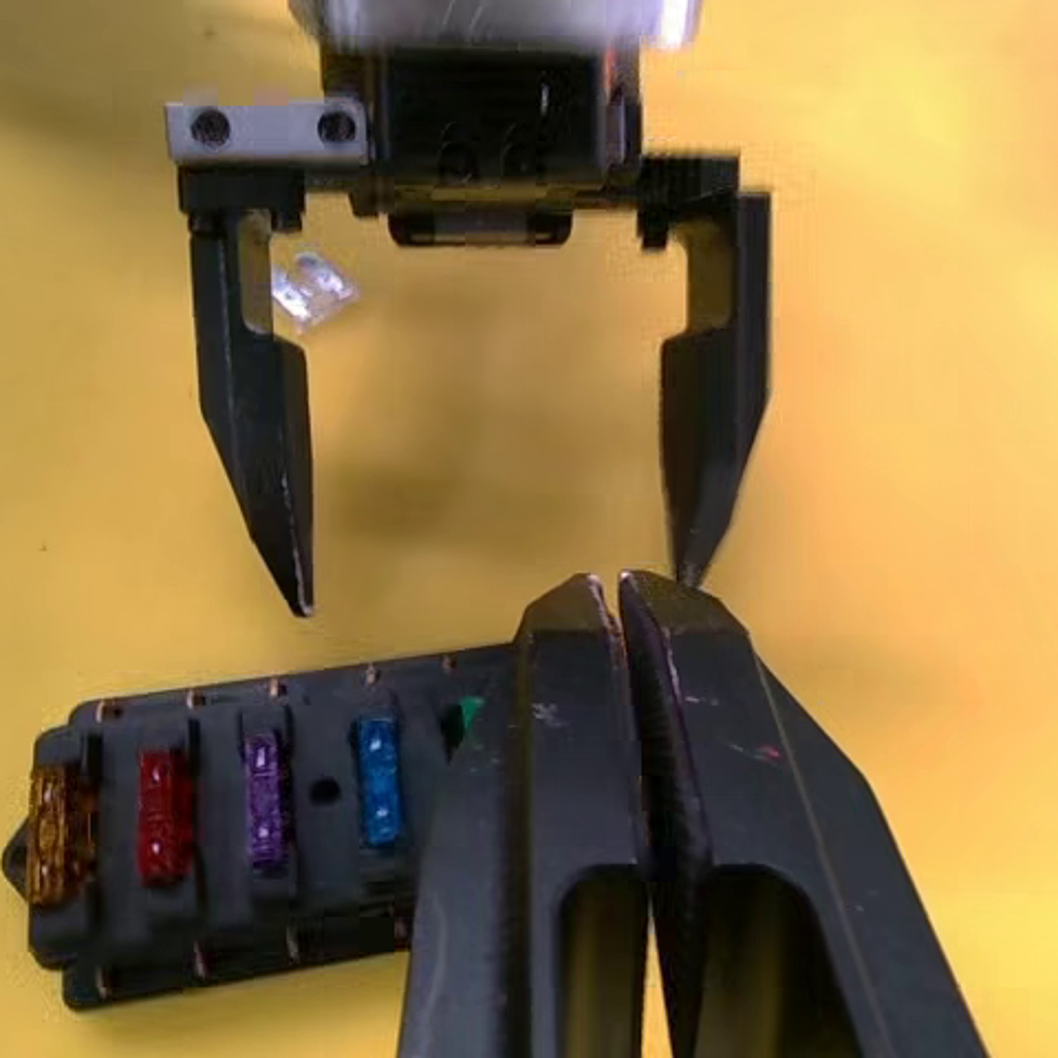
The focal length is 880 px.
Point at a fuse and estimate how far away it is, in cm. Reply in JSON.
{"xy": [166, 783], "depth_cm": 12.8}
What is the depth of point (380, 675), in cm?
14.5
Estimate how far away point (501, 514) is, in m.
0.185
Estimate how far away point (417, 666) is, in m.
0.147
